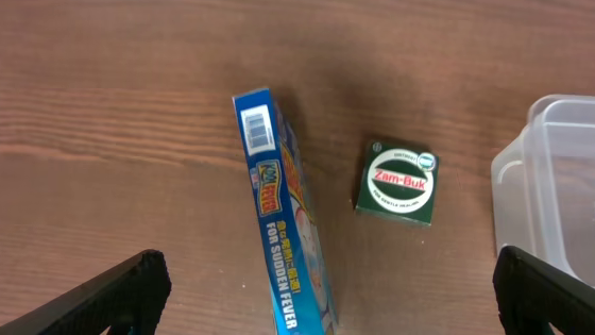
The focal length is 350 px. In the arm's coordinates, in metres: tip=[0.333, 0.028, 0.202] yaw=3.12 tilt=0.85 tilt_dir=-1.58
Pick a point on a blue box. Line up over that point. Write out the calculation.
Blue box: pixel (304, 313)
Spot straight below the gripper: (321, 278)
Gap right in the picture ≈ -0.009 m
Gap up in the picture ≈ -0.018 m
Picture right, in the arm's axes = (cos(yaw), sin(yaw)) = (cos(3.12), sin(3.12)) = (-1.000, 0.022)
Picture up, in the arm's axes = (-sin(yaw), cos(yaw)) = (-0.022, -1.000)
Move = gap right × picture right + gap up × picture up = -0.009 × (-1.000, 0.022) + (-0.018) × (-0.022, -1.000) = (0.009, 0.018) m
New position = tip + move = (0.333, 0.028) + (0.009, 0.018) = (0.342, 0.046) m
Distance to move = √(0.009² + 0.018²) = 0.02012 m
Lined up before moving (within 0.02 m)? 0.02012 ≥ 0.02, so no
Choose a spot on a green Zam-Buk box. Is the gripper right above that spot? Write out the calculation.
Green Zam-Buk box: pixel (396, 196)
Spot straight below the gripper: (321, 278)
Gap right in the picture ≈ 0.062 m
Gap up in the picture ≈ 0.066 m
Picture right, in the arm's axes = (cos(yaw), sin(yaw)) = (cos(3.12), sin(3.12)) = (-1.000, 0.022)
Picture up, in the arm's axes = (-sin(yaw), cos(yaw)) = (-0.022, -1.000)
Move = gap right × picture right + gap up × picture up = 0.062 × (-1.000, 0.022) + 0.066 × (-0.022, -1.000) = (-0.063, -0.065) m
New position = tip + move = (0.333, 0.028) + (-0.063, -0.065) = (0.270, -0.037) m
Distance to move = √((-0.063)² + (-0.065)²) = 0.091 m
Lined up (within 0.02 m)? 0.091 ≥ 0.02, so no
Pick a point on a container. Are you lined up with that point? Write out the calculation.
Container: pixel (576, 171)
Spot straight below the gripper: (321, 278)
Gap right in the picture ≈ 0.232 m
Gap up in the picture ≈ 0.094 m
Picture right, in the arm's axes = (cos(yaw), sin(yaw)) = (cos(3.12), sin(3.12)) = (-1.000, 0.022)
Picture up, in the arm's axes = (-sin(yaw), cos(yaw)) = (-0.022, -1.000)
Move = gap right × picture right + gap up × picture up = 0.232 × (-1.000, 0.022) + 0.094 × (-0.022, -1.000) = (-0.234, -0.089) m
New position = tip + move = (0.333, 0.028) + (-0.234, -0.089) = (0.099, -0.061) m
Distance to move = √((-0.234)² + (-0.089)²) = 0.250 m
Lined up (within 0.02 m)? 0.250 ≥ 0.02, so no
